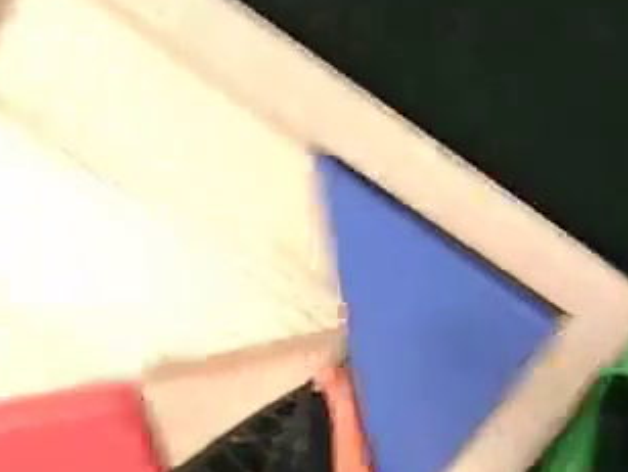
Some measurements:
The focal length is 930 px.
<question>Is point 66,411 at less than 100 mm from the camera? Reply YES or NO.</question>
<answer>NO.</answer>
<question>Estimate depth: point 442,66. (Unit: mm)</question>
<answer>About 148 mm.</answer>
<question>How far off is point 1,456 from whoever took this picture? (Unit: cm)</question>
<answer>About 16.2 cm.</answer>
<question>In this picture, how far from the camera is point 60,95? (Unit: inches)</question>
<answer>About 5.9 in.</answer>
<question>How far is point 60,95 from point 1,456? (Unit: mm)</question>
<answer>About 62 mm.</answer>
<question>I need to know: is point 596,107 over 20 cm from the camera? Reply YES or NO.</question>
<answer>NO.</answer>
